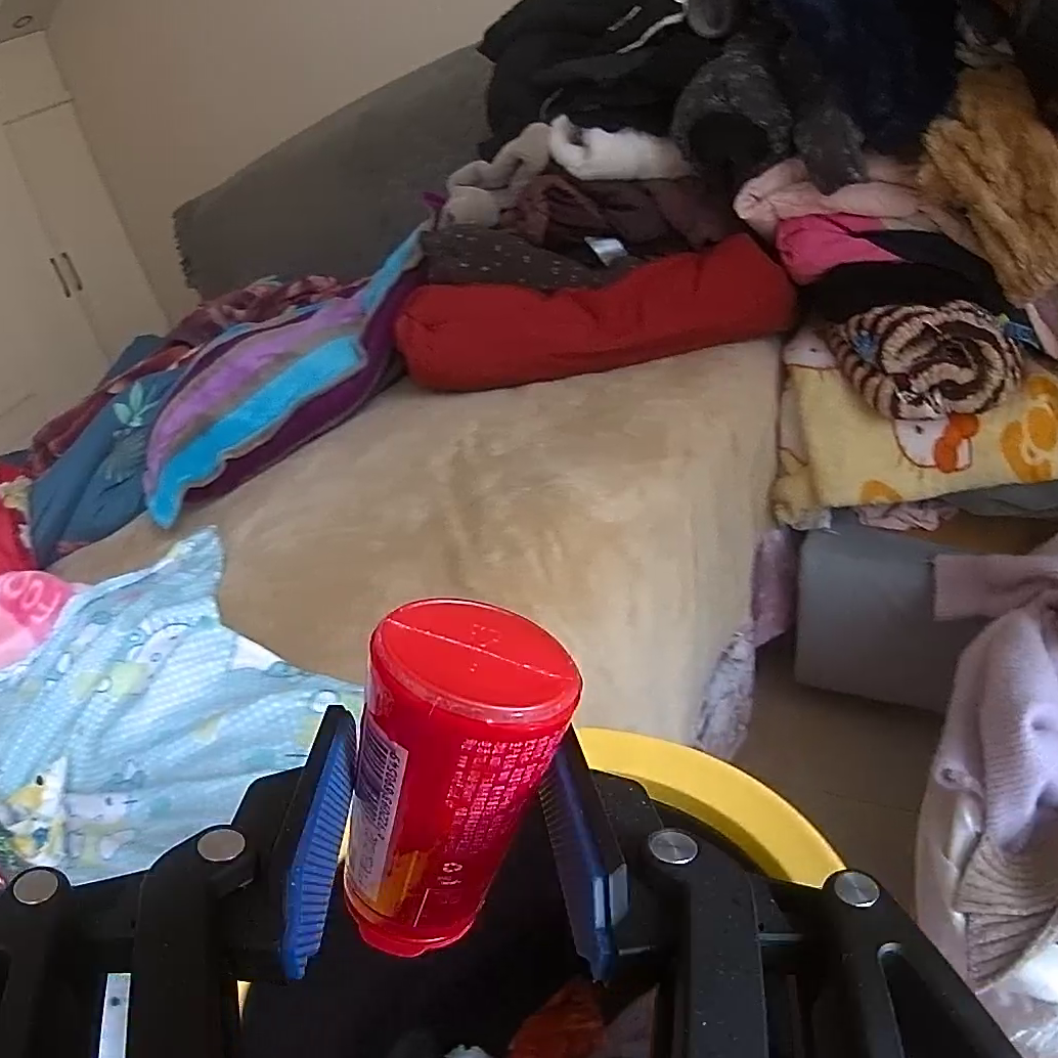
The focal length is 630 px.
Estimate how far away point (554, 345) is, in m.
0.688
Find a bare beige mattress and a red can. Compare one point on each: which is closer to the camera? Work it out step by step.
Bare beige mattress: at (602, 507), depth ≈ 48.8 cm
Red can: at (471, 692), depth ≈ 9.1 cm
Compare the depths: 9.1 < 48.8
Answer: red can
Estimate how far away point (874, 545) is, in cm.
56.8
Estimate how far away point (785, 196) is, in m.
0.518
